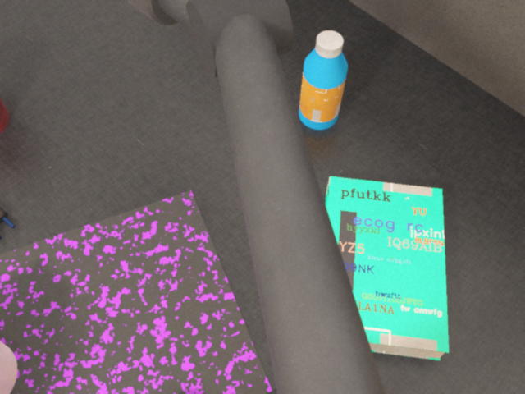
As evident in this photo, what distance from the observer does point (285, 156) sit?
1.031 feet

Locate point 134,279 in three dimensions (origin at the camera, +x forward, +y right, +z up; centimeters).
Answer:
(62.7, -14.2, -9.1)

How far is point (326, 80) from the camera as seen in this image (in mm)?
658

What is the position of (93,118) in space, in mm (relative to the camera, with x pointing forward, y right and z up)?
(741, -221, 102)

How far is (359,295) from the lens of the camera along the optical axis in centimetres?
59.1

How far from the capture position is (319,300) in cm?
25.4

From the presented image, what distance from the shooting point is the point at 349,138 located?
731 mm

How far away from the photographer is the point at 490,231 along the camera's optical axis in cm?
66.5

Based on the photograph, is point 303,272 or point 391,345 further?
point 391,345

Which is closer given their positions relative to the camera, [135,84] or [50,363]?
[50,363]

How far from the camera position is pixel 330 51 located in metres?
0.63

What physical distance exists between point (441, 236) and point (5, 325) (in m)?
0.48

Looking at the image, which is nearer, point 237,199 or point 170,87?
point 237,199

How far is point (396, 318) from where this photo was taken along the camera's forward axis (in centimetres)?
57.9

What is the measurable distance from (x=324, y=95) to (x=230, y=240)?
20.7 centimetres

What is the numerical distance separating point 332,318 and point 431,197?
43.9 cm

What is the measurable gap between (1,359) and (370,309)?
1.194ft

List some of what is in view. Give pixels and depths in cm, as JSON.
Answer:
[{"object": "bottle", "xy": [323, 82], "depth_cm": 66.0}]
